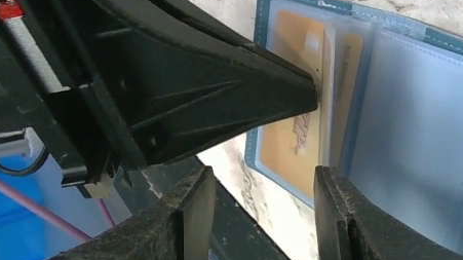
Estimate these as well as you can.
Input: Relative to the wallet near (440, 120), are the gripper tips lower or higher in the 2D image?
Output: lower
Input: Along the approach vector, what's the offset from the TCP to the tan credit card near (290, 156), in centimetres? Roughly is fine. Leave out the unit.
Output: 5
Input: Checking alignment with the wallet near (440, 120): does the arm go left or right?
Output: right
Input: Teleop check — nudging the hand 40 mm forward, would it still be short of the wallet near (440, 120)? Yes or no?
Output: no
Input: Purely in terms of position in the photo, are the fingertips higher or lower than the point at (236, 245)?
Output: higher
